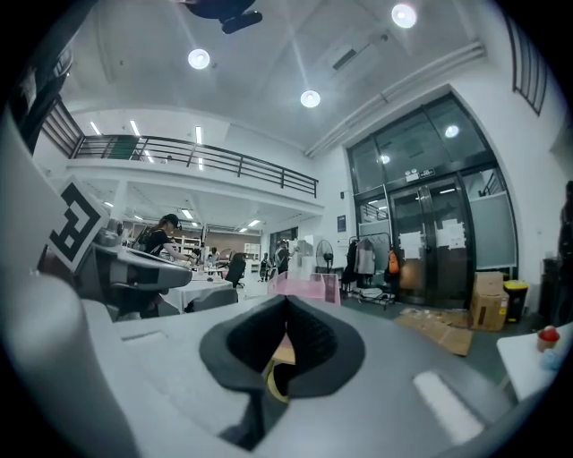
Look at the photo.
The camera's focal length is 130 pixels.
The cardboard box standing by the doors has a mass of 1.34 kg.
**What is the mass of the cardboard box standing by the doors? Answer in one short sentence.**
The cardboard box has a mass of 1.34 kg.

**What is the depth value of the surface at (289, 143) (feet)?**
In camera coordinates, the surface at (289, 143) has a depth of 14.4 feet.

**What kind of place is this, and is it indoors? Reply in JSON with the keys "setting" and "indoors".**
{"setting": "a large workspace with a high ceiling and an upper balcony", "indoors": true}

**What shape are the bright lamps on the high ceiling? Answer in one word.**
Round

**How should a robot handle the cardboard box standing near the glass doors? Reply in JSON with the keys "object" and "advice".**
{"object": "cardboard box", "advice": "Support it from below or grip both sides gently, and avoid squeezing hard enough to crush the cardboard."}

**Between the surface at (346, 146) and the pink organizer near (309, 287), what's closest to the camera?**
Of the pink organizer near (309, 287) and the surface at (346, 146), the one nearer the lens is the pink organizer near (309, 287).

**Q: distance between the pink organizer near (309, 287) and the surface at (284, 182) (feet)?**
In the real scene, the pink organizer near (309, 287) and the surface at (284, 182) are separated by 12.1 feet, point to point.

